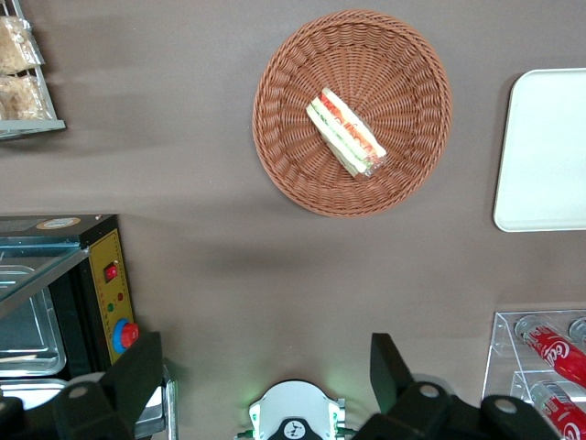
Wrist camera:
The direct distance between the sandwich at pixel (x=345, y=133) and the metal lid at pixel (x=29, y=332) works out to 57.5 centimeters.
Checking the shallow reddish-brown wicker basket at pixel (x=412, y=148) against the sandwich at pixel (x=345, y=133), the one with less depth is the sandwich.
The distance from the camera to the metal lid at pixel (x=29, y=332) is 55.7 centimeters.
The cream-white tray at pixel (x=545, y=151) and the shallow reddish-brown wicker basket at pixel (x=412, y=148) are 23.0 centimeters apart.
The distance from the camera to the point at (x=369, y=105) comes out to 54.7 centimeters.
